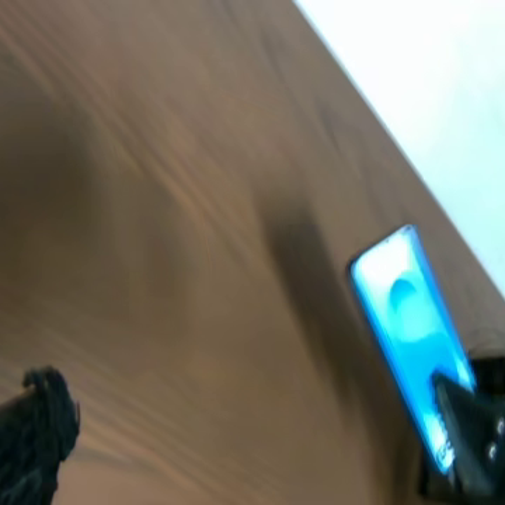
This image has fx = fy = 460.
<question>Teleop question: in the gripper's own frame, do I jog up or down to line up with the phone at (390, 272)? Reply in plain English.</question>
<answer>In gripper coordinates, pointing straight at the phone at (390, 272) requires the gripper to move down.</answer>
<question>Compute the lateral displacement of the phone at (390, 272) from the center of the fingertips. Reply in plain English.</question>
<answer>Seen from the wrist camera, the phone is offset from the fingertips by 7.2 cm right.</answer>
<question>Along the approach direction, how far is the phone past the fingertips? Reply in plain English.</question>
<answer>The approach depth from the fingertips to the phone is about 22.2 cm.</answer>
